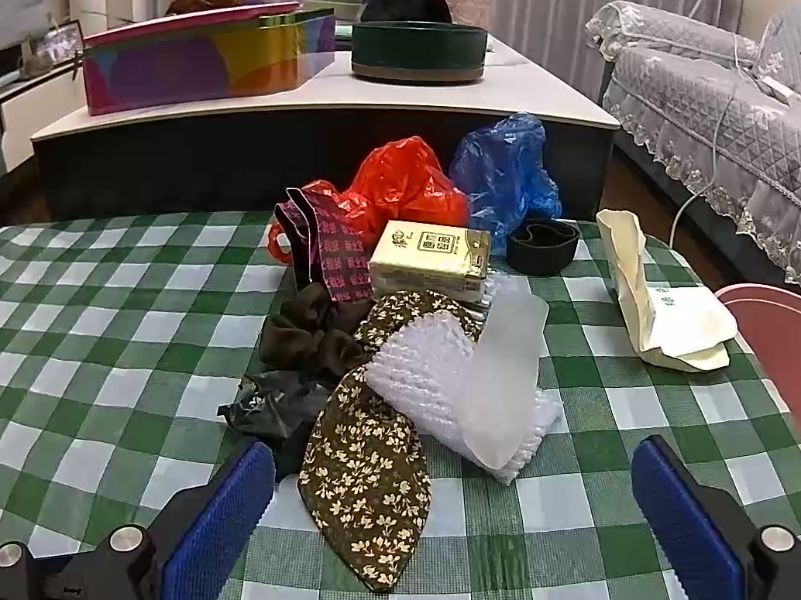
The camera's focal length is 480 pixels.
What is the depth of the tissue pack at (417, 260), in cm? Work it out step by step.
True span ≈ 7.3 cm
Opposite edges: (373, 255), (488, 268)
Span in pixels = √((488 - 373)² + (268 - 255)²) = 116 px
Distance = focal length · true span / span in pixels = 480 · 7.3 / 116 = 30.2 cm
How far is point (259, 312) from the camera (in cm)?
29.4
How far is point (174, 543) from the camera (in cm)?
6.4
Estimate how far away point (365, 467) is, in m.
0.199
